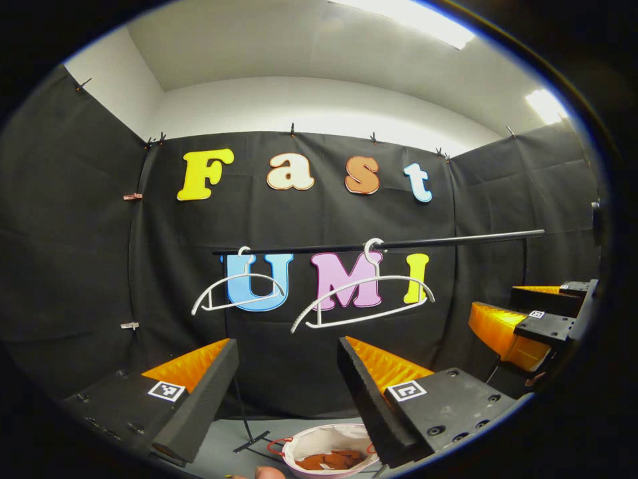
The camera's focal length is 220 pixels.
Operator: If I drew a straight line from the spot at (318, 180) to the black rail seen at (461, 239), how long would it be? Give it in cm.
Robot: 82.5 cm
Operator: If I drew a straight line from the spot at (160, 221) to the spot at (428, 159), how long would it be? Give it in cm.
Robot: 169.9 cm
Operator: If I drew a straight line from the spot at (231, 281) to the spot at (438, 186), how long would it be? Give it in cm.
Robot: 136.8 cm
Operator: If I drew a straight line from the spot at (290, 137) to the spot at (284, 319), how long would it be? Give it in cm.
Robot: 107.6 cm
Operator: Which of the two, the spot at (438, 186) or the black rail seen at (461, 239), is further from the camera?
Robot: the spot at (438, 186)
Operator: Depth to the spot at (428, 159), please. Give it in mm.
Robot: 1256 mm
